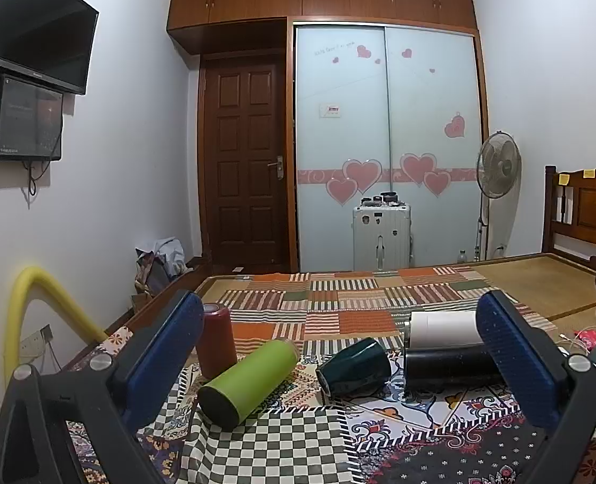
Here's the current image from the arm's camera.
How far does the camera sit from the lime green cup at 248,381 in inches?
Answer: 15.5
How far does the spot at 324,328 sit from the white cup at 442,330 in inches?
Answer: 24.4
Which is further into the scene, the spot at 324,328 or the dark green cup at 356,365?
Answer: spot at 324,328
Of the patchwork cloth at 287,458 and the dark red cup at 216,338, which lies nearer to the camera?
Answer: patchwork cloth
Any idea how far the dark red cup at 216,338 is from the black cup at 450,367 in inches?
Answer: 12.5
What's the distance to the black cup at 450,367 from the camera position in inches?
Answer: 14.8
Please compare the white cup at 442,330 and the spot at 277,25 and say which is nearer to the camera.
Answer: white cup at 442,330
